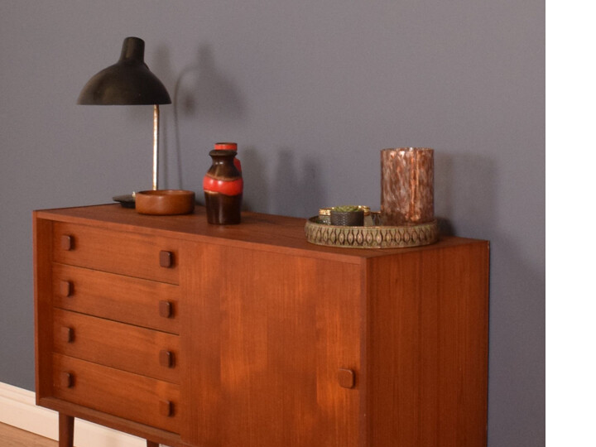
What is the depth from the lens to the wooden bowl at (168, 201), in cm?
268.8
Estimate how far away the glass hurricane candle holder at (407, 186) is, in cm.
216.4
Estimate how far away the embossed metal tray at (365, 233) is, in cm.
206.8
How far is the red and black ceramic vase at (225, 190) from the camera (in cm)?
247.1
